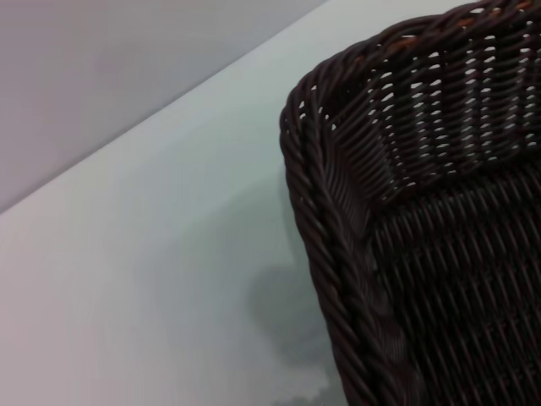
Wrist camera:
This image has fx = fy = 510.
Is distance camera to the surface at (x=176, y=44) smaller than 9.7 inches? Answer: No
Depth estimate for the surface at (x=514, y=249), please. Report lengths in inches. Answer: 15.4
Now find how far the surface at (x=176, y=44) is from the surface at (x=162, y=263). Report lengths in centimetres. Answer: 21.1
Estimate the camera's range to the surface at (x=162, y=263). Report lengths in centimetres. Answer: 46.9
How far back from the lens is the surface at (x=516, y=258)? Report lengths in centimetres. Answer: 38.8
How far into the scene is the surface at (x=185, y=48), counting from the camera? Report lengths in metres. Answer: 0.510
